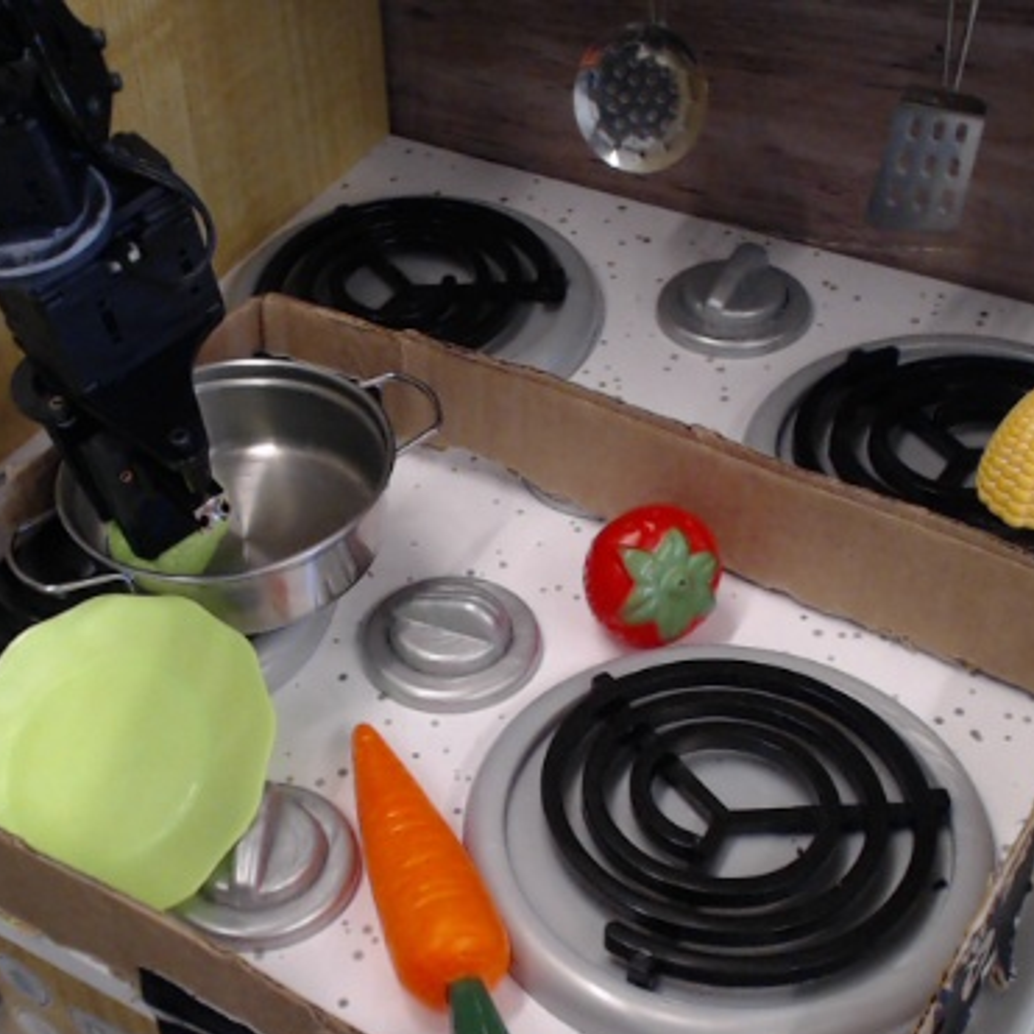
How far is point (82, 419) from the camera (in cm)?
46.9
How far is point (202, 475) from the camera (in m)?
0.425
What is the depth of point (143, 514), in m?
0.453
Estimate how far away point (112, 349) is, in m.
0.427
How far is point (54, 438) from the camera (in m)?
0.471
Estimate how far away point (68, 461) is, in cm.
47.7
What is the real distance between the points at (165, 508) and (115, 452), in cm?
3.6
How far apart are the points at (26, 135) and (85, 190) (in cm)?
3.2
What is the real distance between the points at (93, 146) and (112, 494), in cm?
9.6
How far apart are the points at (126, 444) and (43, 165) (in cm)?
7.9
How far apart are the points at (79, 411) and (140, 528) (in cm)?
3.8
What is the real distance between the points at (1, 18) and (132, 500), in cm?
13.3
